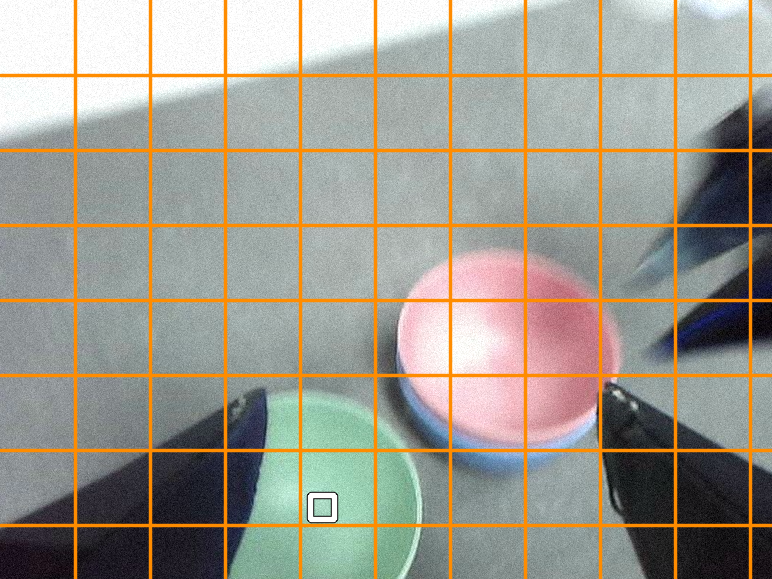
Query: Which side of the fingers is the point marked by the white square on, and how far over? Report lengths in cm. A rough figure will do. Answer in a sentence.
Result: For the fingers to line up with the point marked by the white square, the hand should shift 7 cm to the left.
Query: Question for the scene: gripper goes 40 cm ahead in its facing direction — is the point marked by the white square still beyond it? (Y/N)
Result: N
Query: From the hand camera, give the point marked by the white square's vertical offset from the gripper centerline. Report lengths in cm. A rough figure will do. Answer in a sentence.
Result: Seen from the wrist camera, the point marked by the white square sits off the gripper axis vertically, at 22 cm down.
